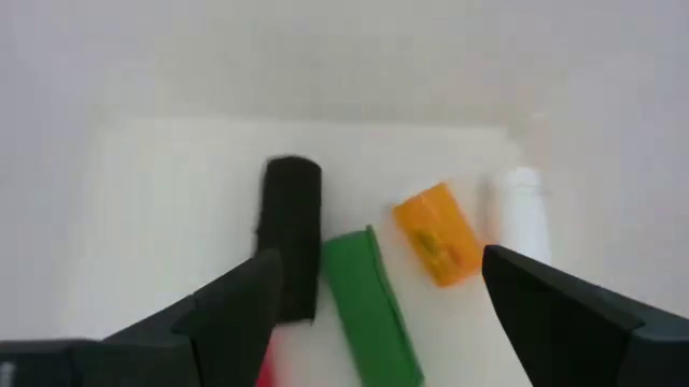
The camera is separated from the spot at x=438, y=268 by 0.212 m.
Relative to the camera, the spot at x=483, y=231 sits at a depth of 0.239 m.
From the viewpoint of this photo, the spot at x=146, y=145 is 0.241 m away.
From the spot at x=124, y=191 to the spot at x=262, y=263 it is 0.190 m.
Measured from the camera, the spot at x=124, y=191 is 0.232 m away.
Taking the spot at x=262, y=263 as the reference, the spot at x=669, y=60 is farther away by 0.169 m.
